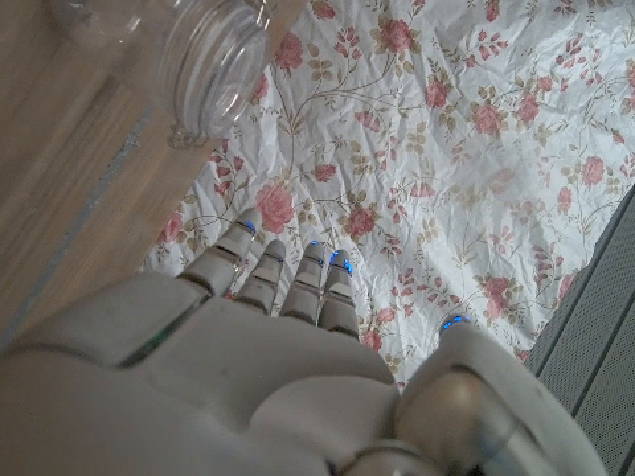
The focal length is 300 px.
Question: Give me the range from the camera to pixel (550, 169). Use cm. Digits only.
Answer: 63.8

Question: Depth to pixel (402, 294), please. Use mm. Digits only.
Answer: 630

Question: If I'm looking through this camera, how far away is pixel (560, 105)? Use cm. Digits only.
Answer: 62.7

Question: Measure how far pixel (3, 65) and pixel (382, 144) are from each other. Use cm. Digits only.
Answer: 52.3

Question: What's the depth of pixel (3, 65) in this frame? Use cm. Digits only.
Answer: 15.5

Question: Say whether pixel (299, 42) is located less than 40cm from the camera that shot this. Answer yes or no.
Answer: no

